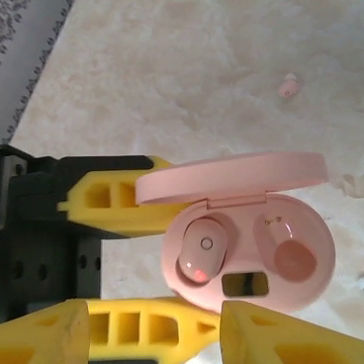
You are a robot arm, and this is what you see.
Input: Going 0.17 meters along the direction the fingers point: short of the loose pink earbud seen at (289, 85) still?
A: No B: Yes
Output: B
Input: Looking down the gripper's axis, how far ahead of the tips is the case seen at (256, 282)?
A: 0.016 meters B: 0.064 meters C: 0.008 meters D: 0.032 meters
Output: D
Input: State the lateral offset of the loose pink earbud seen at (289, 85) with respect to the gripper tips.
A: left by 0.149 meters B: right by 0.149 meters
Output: B
